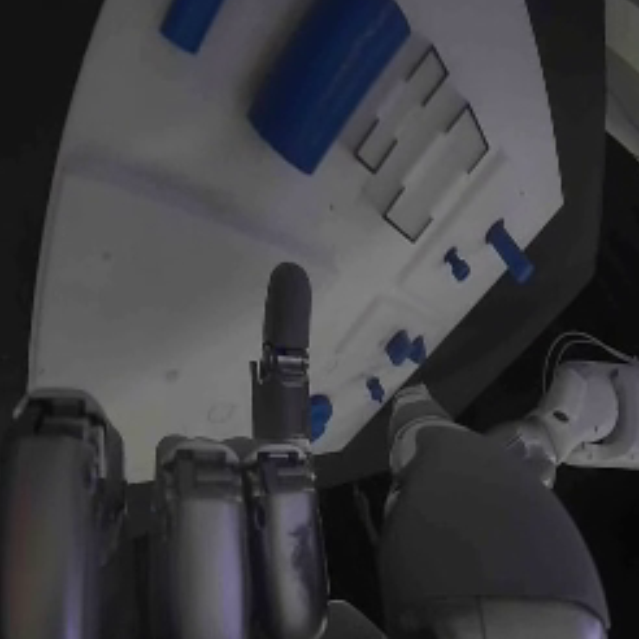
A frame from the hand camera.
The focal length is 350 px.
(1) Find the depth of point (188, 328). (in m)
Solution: approx. 0.180 metres
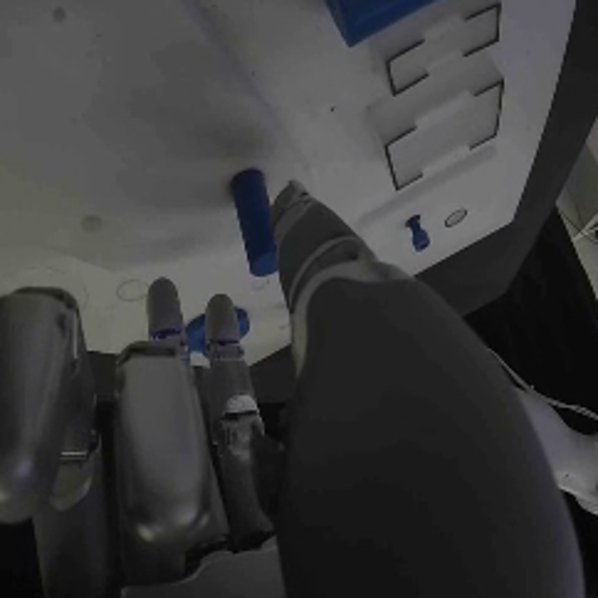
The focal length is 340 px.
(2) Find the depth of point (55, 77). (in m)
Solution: approx. 0.080 metres
